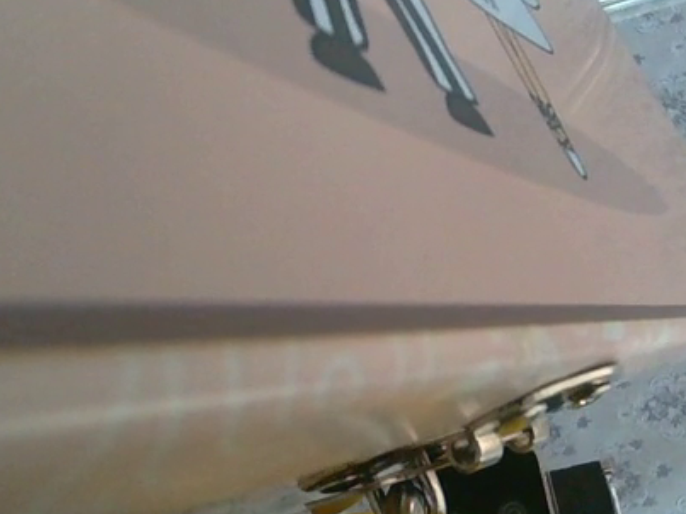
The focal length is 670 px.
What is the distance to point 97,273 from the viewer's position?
0.132ft

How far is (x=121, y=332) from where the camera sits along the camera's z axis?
4.0 centimetres

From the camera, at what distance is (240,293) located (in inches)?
1.80

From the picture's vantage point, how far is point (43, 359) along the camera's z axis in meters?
0.04

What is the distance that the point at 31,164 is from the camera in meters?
0.04

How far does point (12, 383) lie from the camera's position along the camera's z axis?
38mm

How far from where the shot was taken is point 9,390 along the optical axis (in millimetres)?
38

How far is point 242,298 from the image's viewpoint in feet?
0.15

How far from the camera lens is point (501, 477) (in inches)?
6.77
